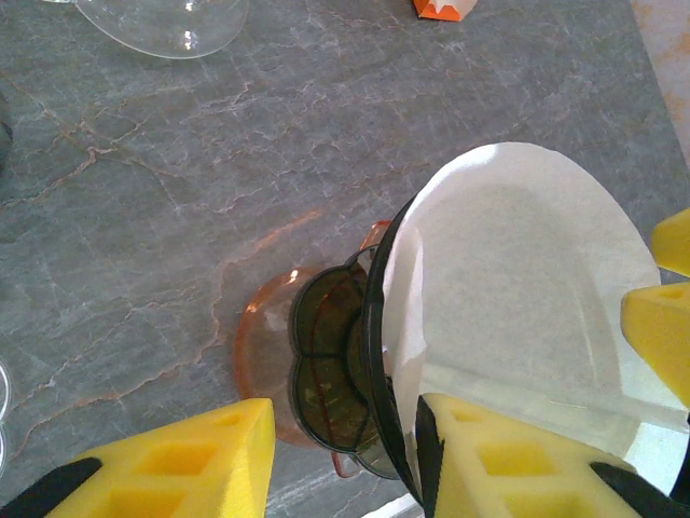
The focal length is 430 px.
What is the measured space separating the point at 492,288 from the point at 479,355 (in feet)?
0.079

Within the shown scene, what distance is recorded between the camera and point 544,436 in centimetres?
7.0

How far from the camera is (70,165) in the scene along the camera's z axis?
0.740 ft

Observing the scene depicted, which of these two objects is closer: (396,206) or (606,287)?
(606,287)

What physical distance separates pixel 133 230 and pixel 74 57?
0.345ft

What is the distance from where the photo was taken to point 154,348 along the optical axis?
225 millimetres

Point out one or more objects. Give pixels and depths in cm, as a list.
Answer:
- dripper (329, 356): 17.0 cm
- filter (518, 281): 14.2 cm

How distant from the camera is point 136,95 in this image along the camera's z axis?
249 millimetres

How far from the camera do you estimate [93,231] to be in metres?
0.224

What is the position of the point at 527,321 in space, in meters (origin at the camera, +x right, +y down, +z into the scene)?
(0.063, 0.021, 0.142)

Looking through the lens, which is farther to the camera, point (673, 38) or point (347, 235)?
point (673, 38)

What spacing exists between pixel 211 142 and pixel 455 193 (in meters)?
0.195

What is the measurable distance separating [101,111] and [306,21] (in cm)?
16.5

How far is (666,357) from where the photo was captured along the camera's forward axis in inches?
4.33

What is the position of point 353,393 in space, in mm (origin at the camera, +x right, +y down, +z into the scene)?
(5, 54, 170)

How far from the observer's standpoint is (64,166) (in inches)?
8.82

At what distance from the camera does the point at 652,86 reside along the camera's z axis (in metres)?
0.541

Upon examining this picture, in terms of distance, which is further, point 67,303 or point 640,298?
point 67,303
